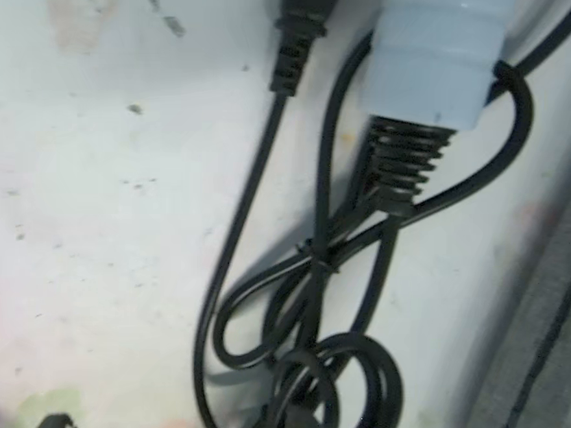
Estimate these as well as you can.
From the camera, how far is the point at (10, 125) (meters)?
~0.15 m
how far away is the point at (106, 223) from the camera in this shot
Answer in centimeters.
~16 cm
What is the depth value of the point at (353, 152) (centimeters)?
~18 cm
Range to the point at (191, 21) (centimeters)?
~15 cm
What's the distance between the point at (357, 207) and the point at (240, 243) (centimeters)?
~5 cm
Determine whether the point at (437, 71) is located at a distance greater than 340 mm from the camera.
No
